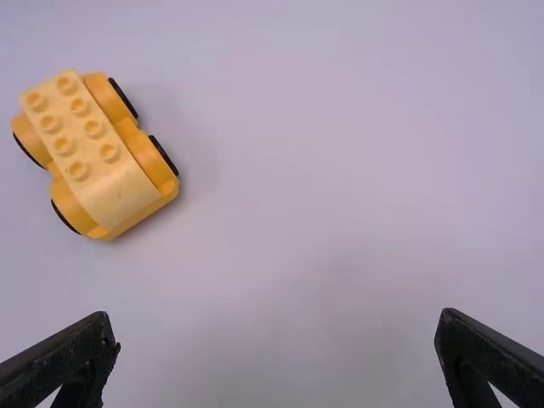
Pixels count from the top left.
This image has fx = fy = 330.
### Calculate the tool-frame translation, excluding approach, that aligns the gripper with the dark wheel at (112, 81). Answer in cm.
The sideways and vertical offset from the gripper's axis to the dark wheel at (112, 81) is 9.1 cm to the left and 5.6 cm up.

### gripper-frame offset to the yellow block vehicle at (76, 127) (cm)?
The gripper should go 9.6 cm to the left, 3.8 cm up and 9.1 cm forward.

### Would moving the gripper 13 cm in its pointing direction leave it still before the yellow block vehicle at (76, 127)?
No.

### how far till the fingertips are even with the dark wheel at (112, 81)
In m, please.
Still 0.127 m.

